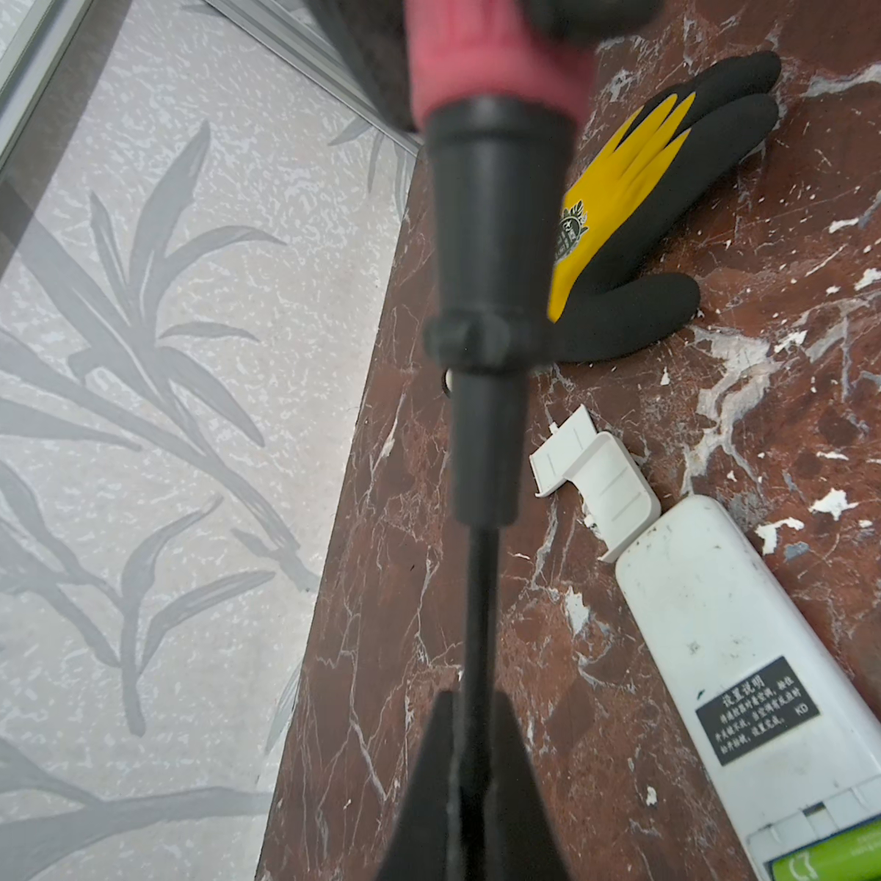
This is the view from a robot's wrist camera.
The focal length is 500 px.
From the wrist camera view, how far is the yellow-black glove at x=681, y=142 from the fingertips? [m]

roughly 0.251 metres

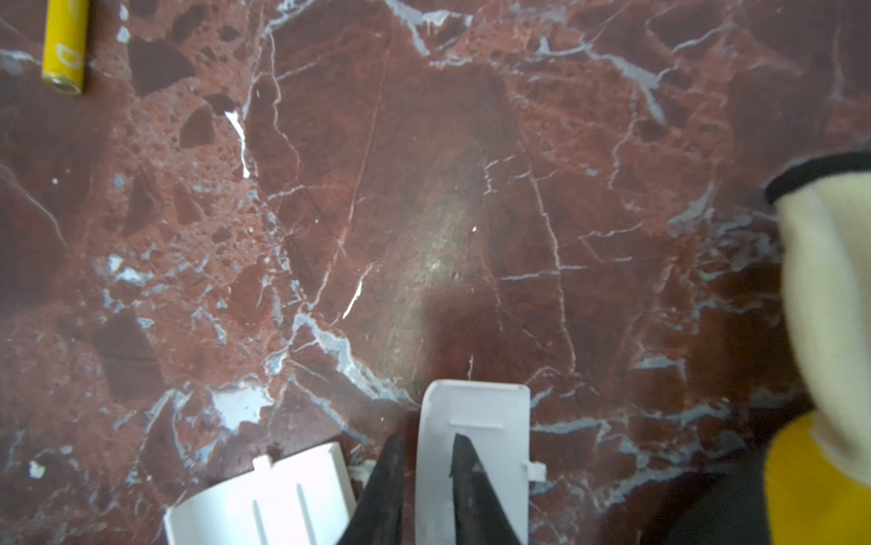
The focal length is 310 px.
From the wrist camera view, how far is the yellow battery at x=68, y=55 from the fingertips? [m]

roughly 0.191 metres

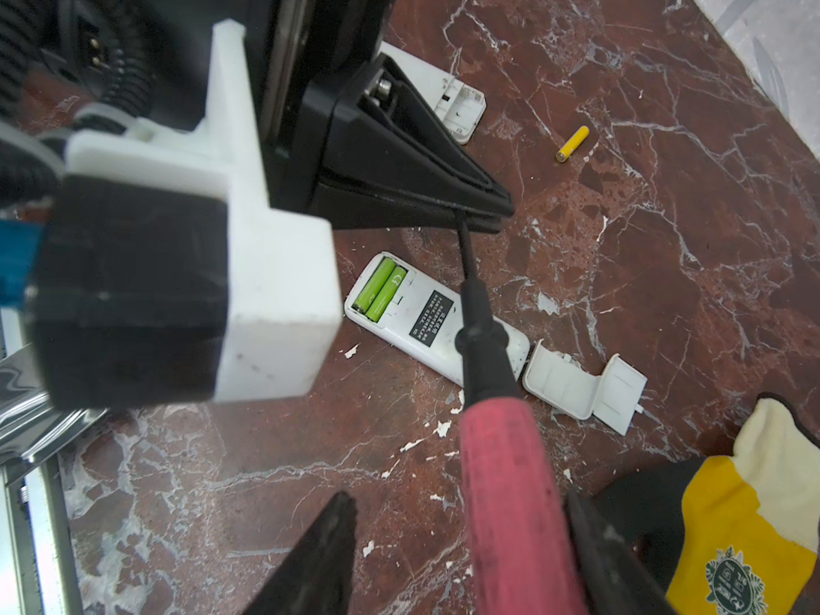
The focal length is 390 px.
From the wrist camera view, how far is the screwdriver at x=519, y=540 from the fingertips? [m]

roughly 0.030 metres

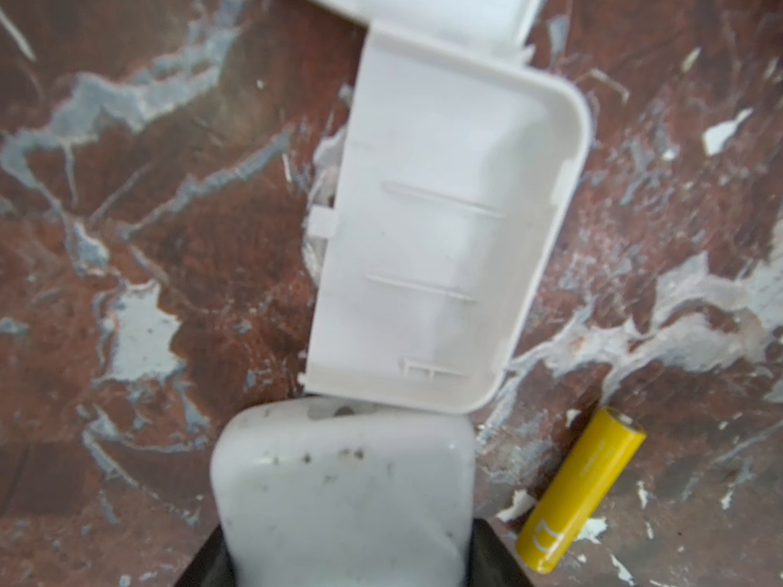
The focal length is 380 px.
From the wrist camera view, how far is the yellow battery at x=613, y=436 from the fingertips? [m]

roughly 0.065 metres

